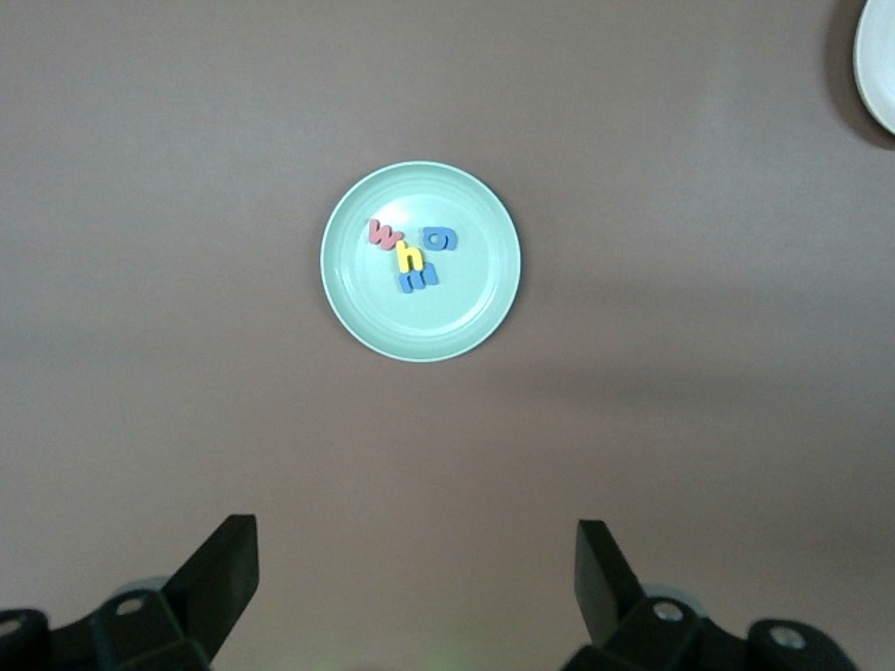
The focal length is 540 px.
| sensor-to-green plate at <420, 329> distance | 573 mm. |
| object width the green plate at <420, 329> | 200 mm. |
